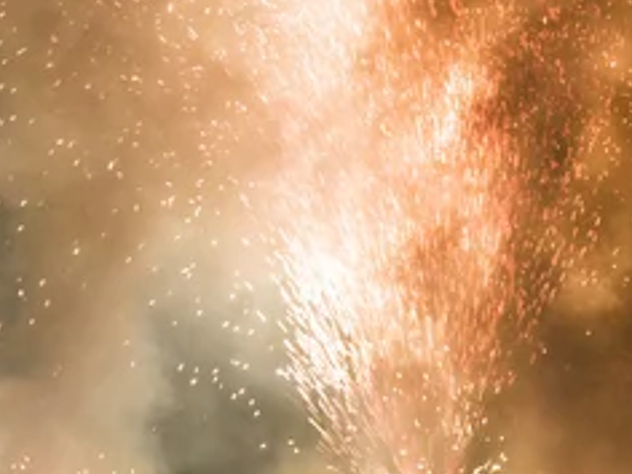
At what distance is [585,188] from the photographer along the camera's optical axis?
26895 mm

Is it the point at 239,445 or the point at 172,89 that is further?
the point at 239,445

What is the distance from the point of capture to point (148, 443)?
26986 millimetres

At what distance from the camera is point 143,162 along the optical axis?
23.0 metres

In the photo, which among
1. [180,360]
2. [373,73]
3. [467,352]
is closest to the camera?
[373,73]

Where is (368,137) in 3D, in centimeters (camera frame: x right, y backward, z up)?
(59, -1882, 111)

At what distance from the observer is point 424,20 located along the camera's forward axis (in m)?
18.5

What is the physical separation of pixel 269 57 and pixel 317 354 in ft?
16.8

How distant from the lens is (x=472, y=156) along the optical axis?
19.7 metres

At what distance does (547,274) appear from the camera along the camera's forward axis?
25474 mm

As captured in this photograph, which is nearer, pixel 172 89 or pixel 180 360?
pixel 172 89

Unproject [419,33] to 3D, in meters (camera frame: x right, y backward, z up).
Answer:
(1.14, -18.51, 2.23)

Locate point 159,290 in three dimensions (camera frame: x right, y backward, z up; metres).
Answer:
(-2.36, -25.61, -0.81)

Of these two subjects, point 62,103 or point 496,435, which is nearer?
point 62,103

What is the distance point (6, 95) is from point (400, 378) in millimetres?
6025

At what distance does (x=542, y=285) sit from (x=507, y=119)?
6473 millimetres

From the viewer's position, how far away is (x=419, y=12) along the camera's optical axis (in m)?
18.4

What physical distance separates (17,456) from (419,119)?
26.7 feet

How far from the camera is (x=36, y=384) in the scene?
78.0 feet

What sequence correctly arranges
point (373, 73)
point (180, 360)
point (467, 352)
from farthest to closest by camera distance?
point (180, 360), point (467, 352), point (373, 73)

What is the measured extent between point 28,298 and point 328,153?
21.8 feet

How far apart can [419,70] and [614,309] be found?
13.4 m

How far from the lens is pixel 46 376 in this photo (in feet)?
78.8
